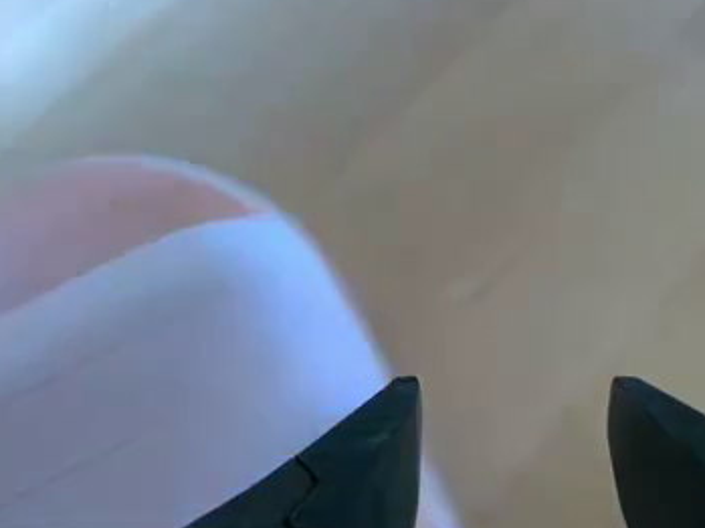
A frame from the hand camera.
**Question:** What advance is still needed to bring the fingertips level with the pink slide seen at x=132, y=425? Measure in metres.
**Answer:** ~0.047 metres

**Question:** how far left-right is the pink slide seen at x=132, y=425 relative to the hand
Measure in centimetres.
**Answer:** 8.8 centimetres to the left

